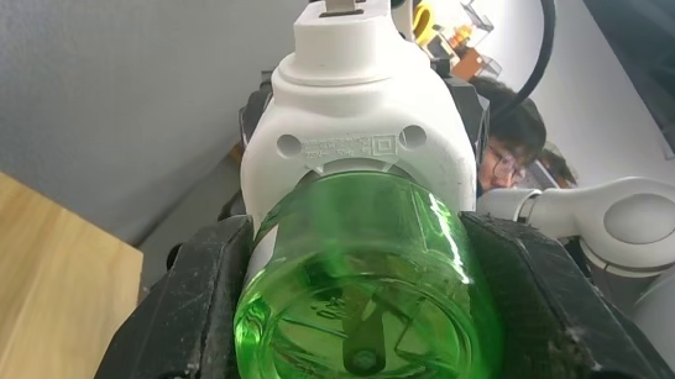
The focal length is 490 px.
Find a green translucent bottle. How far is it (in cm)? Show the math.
Pixel: (370, 335)
Edge pixels: (239, 307), (493, 307)
Size in pixels = 493 - 239 = 254 px
Physical size: about 3.9 cm
Distance from the camera = focal length * physical size / size in pixels = 490 * 3.9 / 254 = 7.5 cm
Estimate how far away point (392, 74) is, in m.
0.101
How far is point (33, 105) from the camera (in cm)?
65.4
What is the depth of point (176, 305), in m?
0.067
